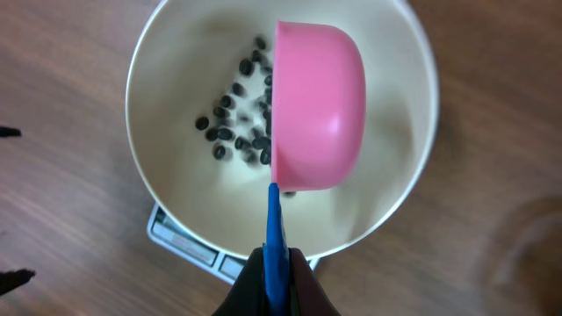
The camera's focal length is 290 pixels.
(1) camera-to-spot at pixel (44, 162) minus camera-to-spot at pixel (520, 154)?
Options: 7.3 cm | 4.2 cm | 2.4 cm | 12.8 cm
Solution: 7.3 cm
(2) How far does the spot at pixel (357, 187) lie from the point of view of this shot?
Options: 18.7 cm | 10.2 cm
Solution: 18.7 cm
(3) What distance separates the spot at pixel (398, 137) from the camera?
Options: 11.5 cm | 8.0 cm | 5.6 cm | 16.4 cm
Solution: 16.4 cm
